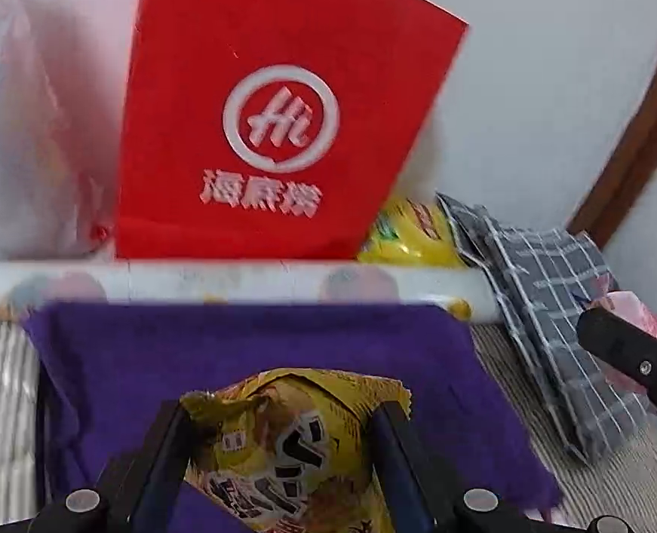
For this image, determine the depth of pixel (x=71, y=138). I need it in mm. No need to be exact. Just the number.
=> 325
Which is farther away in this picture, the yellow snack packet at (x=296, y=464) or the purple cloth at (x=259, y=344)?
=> purple cloth
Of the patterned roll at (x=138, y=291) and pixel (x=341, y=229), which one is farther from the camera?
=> pixel (x=341, y=229)
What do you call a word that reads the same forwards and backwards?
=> A palindrome
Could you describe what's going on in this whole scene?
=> A black gripper is holding a yellow snack packet above a purple cloth. Behind it are a pale patterned roll, a red bag with a white logo, another yellow packet and a folded grey checked item, all near a pale wall.
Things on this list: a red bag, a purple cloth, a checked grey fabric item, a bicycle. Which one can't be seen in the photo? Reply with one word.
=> Bicycle
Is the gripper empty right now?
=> No, it's holding a crinkly packet between its fingers.
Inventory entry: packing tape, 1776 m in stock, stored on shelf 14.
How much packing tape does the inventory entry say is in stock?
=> The entry says there are 1776 m of packing tape in stock.
